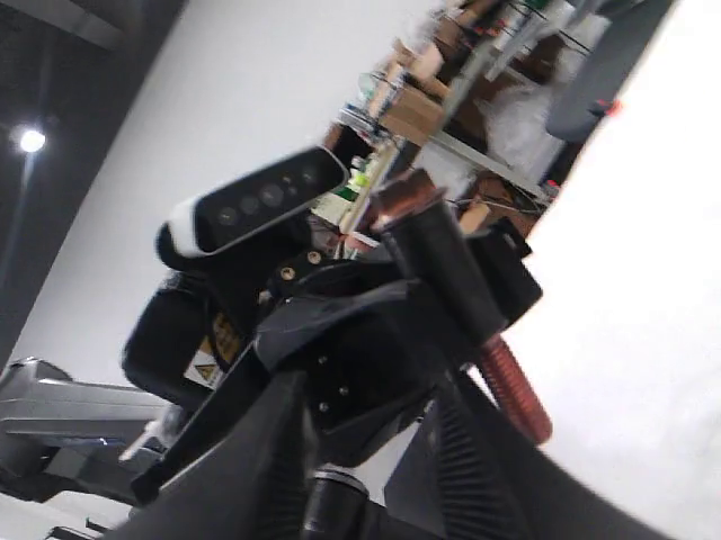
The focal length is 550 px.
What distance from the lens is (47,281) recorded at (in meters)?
3.872

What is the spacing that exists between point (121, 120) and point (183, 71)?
0.563 meters

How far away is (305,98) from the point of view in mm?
3545

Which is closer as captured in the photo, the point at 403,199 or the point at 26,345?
the point at 403,199

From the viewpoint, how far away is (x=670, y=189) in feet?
1.577

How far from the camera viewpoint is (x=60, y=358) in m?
3.938

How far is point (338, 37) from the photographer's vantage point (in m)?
3.467

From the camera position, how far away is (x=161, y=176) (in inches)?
144.68

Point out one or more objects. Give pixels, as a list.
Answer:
- bolt (513, 388)

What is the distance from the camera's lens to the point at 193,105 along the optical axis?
358.5 centimetres

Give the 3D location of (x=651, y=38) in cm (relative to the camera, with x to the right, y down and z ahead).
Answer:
(65.8, -47.6, 128.8)

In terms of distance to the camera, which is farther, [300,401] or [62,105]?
[62,105]

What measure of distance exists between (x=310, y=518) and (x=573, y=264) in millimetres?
341

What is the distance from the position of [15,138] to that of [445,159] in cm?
296.9

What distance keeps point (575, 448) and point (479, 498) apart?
1.280 feet

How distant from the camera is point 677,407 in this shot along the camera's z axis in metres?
0.356

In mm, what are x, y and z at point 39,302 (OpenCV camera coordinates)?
(-2293, 407, 3905)

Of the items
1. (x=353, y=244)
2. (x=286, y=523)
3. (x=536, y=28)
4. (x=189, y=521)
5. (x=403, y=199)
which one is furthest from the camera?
(x=353, y=244)
